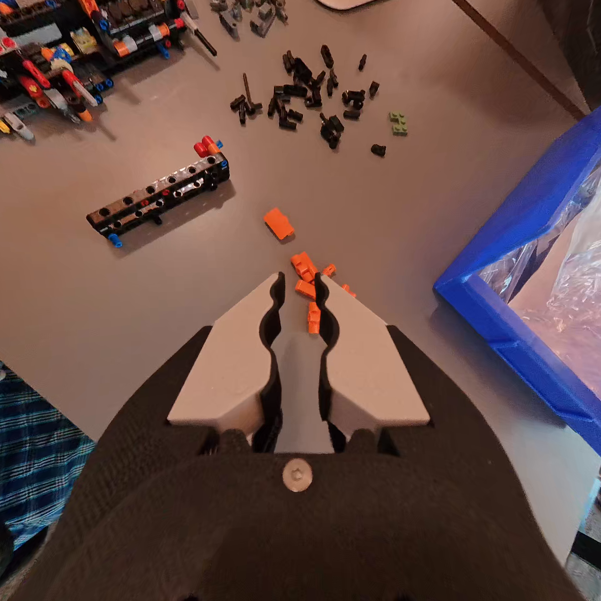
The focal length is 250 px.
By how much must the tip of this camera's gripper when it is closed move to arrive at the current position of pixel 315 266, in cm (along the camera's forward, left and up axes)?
(6.1, -1.2, 1.4)

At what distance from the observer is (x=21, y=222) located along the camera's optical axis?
0.577 feet

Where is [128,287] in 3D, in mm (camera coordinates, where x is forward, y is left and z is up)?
(182, 124, 10)

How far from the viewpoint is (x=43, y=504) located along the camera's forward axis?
21.4cm

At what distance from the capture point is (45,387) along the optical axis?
161mm

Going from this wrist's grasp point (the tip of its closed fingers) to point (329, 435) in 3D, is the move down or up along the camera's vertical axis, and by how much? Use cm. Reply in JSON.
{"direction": "down", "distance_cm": 11.7}

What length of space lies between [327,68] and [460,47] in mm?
182

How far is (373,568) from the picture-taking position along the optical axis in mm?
39

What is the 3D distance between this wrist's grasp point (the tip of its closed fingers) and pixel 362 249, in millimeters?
97

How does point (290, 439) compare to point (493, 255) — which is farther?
point (290, 439)

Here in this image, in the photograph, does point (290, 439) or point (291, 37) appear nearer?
point (290, 439)

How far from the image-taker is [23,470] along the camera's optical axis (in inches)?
7.95

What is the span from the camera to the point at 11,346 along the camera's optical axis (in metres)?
0.162

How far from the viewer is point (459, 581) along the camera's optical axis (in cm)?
3.8

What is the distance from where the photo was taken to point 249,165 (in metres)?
0.219

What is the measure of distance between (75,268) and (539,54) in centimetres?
57.7

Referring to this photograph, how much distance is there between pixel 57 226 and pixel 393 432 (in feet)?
0.801

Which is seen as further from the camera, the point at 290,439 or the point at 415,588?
the point at 290,439

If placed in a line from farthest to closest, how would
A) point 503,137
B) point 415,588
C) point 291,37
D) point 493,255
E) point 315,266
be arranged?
point 503,137 > point 291,37 > point 315,266 > point 493,255 > point 415,588

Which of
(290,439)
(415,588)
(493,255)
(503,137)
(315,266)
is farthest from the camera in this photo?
(503,137)

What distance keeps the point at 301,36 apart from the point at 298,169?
6.03 inches

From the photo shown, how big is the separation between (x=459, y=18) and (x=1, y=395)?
61.2cm

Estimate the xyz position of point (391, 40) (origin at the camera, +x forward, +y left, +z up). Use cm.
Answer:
(28.1, -10.1, 29.0)

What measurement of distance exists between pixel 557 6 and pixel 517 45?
0.088m

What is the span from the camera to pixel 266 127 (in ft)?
0.754

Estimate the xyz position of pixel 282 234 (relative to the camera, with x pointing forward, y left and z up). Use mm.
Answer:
(208, 15, 55)

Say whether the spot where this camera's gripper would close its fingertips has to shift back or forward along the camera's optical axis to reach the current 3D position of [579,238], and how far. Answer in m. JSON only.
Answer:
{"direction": "forward", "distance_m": 0.019}
